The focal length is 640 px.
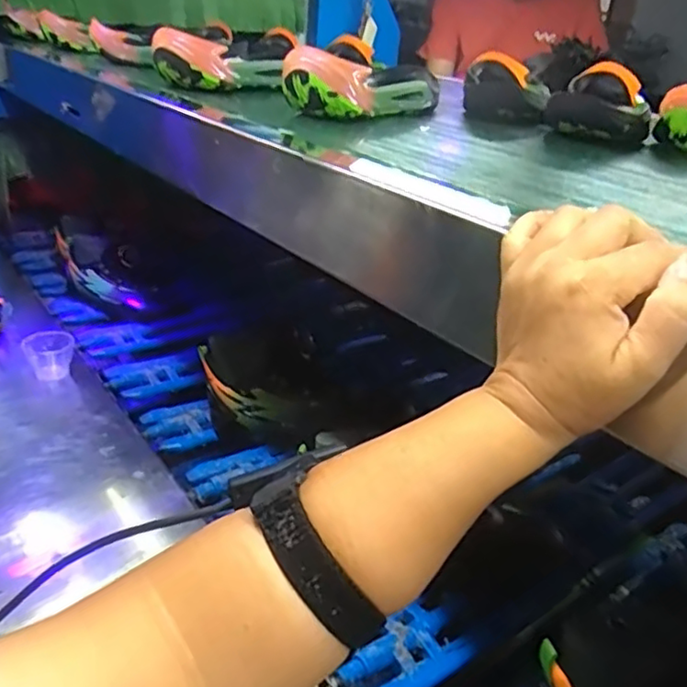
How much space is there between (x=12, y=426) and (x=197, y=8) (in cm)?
111.0

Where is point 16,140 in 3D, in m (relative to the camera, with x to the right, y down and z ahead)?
(-0.673, -0.417, 1.312)

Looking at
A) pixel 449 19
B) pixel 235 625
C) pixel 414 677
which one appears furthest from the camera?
pixel 449 19

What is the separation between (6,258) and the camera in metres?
1.374

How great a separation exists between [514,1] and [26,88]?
4.057ft

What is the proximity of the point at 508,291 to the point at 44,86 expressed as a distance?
4.162ft

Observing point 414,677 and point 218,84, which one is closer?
point 414,677

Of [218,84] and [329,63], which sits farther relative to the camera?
[218,84]

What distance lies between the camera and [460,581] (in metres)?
0.639

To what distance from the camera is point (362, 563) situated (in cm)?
26.9

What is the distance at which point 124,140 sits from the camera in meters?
1.406

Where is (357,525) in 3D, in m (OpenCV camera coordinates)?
(0.006, 0.078, 0.272)

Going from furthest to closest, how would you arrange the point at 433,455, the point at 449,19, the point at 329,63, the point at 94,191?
the point at 449,19 > the point at 94,191 > the point at 329,63 > the point at 433,455

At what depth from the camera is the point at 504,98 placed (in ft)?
2.470

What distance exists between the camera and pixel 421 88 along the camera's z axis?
2.422 feet

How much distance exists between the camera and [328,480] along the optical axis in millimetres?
287

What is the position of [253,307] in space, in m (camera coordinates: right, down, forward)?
(-0.175, -0.071, 1.244)

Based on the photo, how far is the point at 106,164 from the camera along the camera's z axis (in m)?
1.458

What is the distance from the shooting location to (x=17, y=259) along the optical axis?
4.507 ft

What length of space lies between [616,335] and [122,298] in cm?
99.0

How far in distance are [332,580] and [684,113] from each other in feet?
1.979

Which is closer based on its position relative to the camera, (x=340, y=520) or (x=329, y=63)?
(x=340, y=520)

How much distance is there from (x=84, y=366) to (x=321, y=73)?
52.9 cm
